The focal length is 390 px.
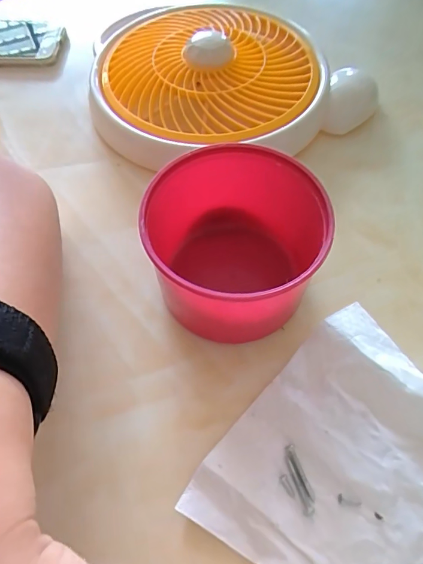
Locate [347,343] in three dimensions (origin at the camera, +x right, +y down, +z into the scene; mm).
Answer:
(80, 37, 232)

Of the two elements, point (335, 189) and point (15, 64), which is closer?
point (335, 189)

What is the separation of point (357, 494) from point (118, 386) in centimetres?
14.4

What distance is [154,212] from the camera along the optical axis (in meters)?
0.229

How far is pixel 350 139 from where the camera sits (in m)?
0.326

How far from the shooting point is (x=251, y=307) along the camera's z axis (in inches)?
7.68

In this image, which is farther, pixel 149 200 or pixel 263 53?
pixel 263 53

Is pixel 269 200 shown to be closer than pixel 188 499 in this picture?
No

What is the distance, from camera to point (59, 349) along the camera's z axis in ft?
0.815

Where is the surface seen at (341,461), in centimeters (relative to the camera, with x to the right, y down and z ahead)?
(7.0, 9.6, 21.1)

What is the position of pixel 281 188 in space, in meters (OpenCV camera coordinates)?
(0.045, -0.059, 0.250)

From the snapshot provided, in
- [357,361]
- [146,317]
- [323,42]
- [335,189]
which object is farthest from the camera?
[323,42]

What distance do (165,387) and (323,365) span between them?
0.316ft

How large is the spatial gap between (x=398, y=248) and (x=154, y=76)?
23.3 centimetres

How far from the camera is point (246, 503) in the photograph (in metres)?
0.199

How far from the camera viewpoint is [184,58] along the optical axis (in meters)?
0.327

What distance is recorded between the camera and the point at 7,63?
0.381 m

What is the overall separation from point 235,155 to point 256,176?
0.069 feet

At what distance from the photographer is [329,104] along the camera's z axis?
0.325 metres

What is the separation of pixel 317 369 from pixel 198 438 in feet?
0.264

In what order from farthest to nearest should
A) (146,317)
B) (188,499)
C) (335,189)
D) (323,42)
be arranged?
(323,42), (335,189), (146,317), (188,499)

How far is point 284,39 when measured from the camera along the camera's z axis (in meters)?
0.344

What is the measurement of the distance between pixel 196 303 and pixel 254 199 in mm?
102
